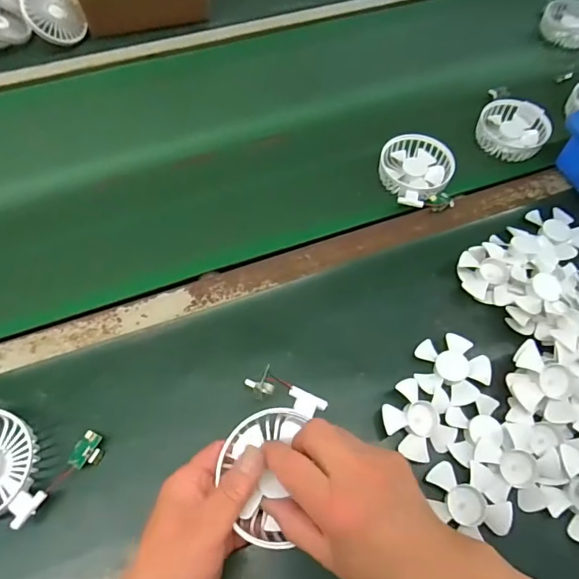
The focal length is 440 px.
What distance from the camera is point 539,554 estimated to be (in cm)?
36.7

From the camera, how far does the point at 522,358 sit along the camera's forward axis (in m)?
0.41

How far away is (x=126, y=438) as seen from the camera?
410mm

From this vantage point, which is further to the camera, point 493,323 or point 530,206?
point 530,206

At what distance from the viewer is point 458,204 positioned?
54.3 cm

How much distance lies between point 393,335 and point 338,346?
0.193 ft

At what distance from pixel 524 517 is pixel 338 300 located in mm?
256

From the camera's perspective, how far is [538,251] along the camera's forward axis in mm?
491

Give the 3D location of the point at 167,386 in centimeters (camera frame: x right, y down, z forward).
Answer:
(-11.8, 9.4, 42.8)

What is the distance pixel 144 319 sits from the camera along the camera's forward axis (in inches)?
18.13

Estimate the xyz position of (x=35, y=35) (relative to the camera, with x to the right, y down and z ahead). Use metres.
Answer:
(-0.392, -0.393, 0.682)

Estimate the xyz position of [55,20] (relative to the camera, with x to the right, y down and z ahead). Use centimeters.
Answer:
(-34.5, -39.7, 65.0)

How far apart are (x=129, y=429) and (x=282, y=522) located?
7.37 inches

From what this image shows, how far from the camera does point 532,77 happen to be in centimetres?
68.3

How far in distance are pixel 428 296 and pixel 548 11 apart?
0.62 m

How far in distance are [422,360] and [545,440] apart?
0.13 meters

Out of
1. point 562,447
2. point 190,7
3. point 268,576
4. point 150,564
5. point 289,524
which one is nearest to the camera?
point 150,564

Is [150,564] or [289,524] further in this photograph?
[289,524]

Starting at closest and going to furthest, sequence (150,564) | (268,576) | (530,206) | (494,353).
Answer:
(150,564) < (268,576) < (494,353) < (530,206)

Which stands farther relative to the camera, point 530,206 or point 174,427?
point 530,206

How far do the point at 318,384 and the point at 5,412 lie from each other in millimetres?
286

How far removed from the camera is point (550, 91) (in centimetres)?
67.8

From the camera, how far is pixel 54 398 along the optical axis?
412 mm
